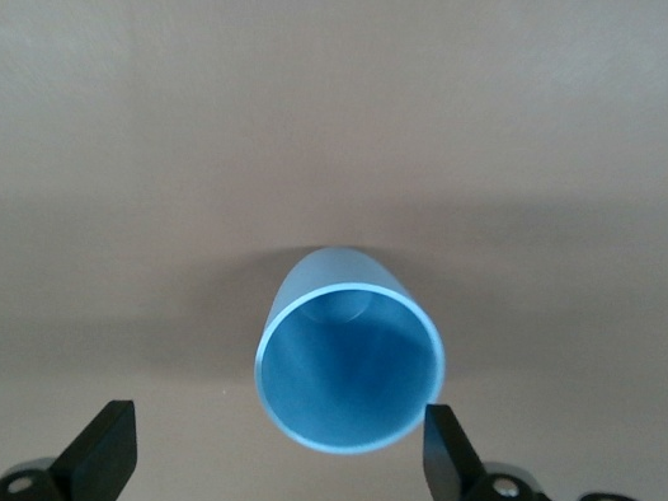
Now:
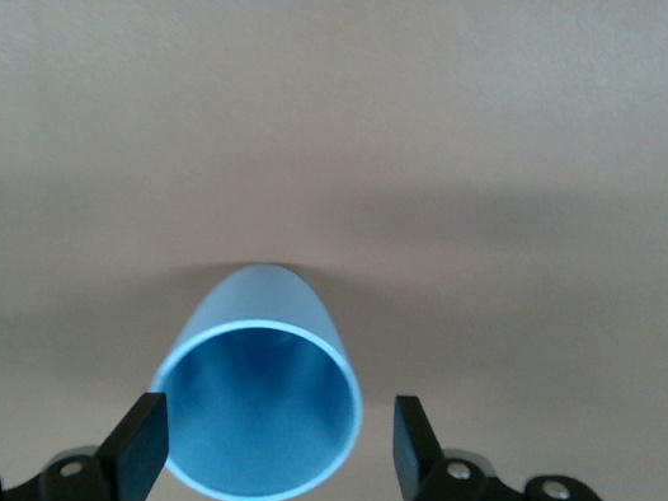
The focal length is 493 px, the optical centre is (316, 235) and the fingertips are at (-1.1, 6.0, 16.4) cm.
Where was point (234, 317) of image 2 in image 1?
[323, 283]
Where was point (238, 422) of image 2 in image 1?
[326, 383]
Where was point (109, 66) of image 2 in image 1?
[195, 71]
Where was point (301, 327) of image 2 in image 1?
[385, 288]
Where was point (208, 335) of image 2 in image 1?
[302, 300]
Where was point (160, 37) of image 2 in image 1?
[240, 43]
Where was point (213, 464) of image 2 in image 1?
[306, 419]
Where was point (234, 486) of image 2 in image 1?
[326, 438]
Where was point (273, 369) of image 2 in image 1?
[356, 334]
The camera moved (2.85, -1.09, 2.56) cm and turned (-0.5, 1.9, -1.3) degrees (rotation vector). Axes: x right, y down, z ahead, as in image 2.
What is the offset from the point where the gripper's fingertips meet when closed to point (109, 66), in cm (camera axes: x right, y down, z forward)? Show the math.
Same point in image 1: (195, 71)
Lens distortion: small
With the camera's turn undone = (195, 71) rotated by (0.5, -1.9, 1.3) degrees = (181, 62)
Disparity in x = 181 − 109 = 72 px
Pixels from centre = 181 − 316 = -135 px
Depth = (focal length × move right − pixels from centre × move ahead) ÷ disparity = (493 × 2.85 − (-135) × 2.56) ÷ 72 = (1405.05 − (-345.6)) ÷ 72 = 1750.65 ÷ 72 = 24.3 cm
Right of the camera = (x − centre x) × depth ÷ focal length = (109 − 316) × 24.3 ÷ 493 = -10.2 cm
Down from the camera = (y − centre y) × depth ÷ focal length = (66 − 235) × 24.3 ÷ 493 = -8.3 cm
Offset = (right, down, depth) − fingertips = (-10.2, -8.3, 24.3) − (-1.1, 6.0, 16.4) = (-9.1, -14.3, 7.9) cm
Between the fingers? no
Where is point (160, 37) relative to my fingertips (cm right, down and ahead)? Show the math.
Same point in image 1: (240, 43)
Lens distortion: small
With the camera's turn undone = (240, 43) rotated by (0.5, -1.9, 1.3) degrees = (227, 35)
Disparity in x = 227 − 160 = 67 px
Pixels from centre = 227 − 316 = -89 px
Depth = (focal length × move right − pixels from centre × move ahead) ÷ disparity = (493 × 2.85 − (-89) × 2.56) ÷ 67 = (1405.05 − (-227.84)) ÷ 67 = 1632.89 ÷ 67 = 24.4 cm
Right of the camera = (x − centre x) × depth ÷ focal length = (160 − 316) × 24.4 ÷ 493 = -7.7 cm
Down from the camera = (y − centre y) × depth ÷ focal length = (37 − 235) × 24.4 ÷ 493 = -9.8 cm
Offset = (right, down, depth) − fingertips = (-7.7, -9.8, 24.4) − (-1.1, 6.0, 16.4) = (-6.6, -15.8, 8.0) cm
Between the fingers? no
